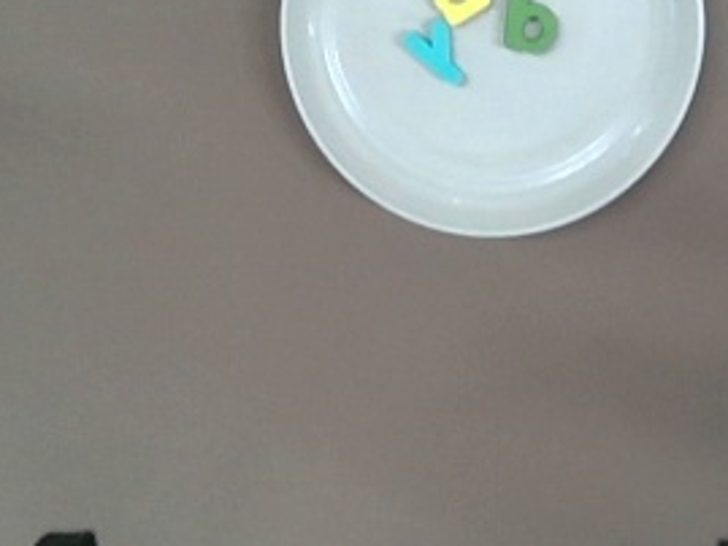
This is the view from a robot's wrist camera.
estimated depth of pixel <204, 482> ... 61.6 centimeters
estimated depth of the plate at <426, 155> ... 52.3 centimeters
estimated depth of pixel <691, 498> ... 57.9 centimeters
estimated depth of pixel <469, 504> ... 59.9 centimeters
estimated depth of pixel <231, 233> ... 55.9 centimeters
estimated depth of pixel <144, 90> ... 53.7 centimeters
